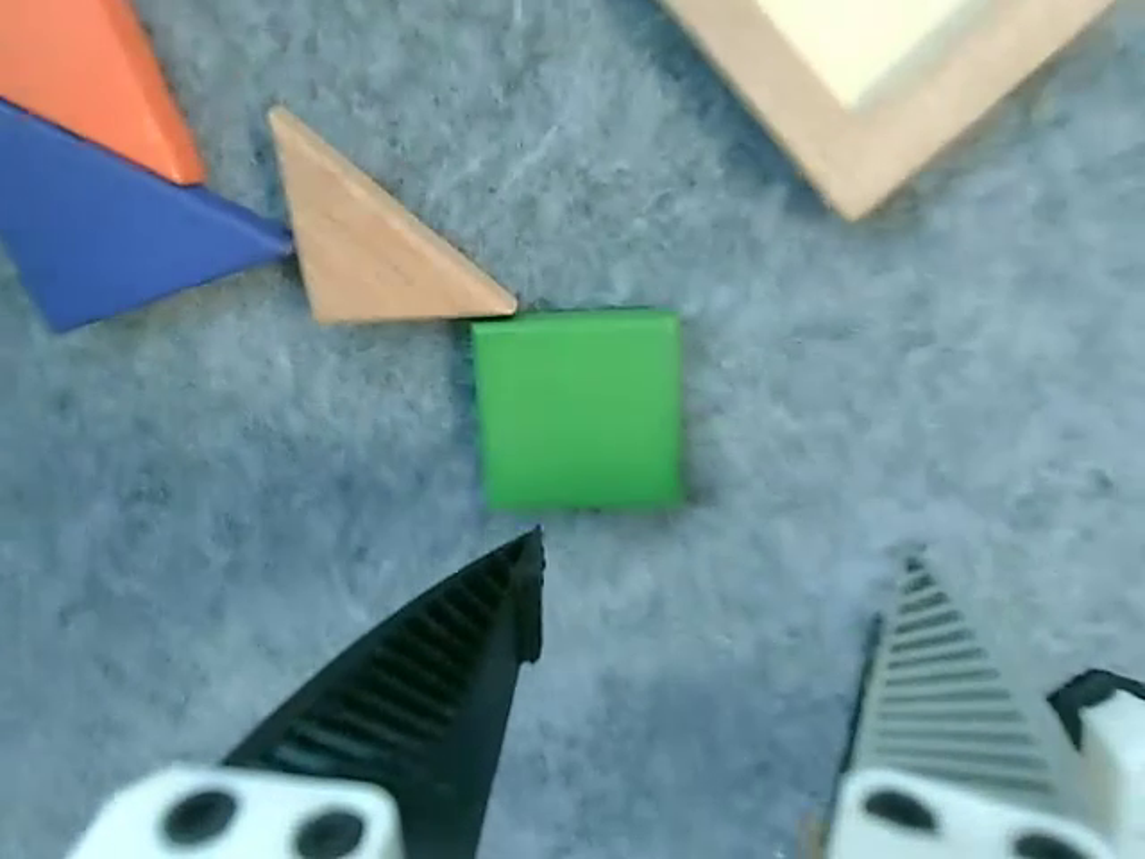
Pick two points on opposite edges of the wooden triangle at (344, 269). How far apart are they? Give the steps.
True span: about 2.4 cm
Opposite edges: (311, 310), (400, 202)
Span in the image = sqrt((400 - 311)^2 + (310 - 202)^2) = 140 px
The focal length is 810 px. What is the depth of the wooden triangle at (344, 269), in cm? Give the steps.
Distance = focal length * true span / span in the image = 810 * 2.4 / 140 = 13.9 cm
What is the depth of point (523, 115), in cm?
13.2
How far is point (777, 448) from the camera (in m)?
0.151
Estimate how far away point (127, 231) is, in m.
0.133
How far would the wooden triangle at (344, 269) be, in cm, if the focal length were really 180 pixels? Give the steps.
Distance = focal length * true span / span in the image = 180 * 2.4 / 140 = 3.1 cm
